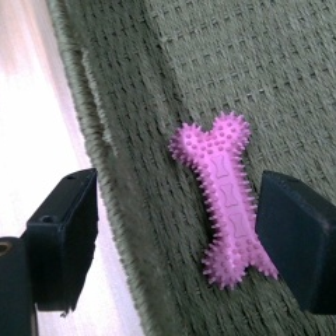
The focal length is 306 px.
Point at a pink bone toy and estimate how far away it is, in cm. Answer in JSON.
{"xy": [223, 201], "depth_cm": 20.2}
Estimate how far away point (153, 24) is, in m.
0.27
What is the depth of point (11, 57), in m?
0.29
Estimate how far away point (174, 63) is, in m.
0.26
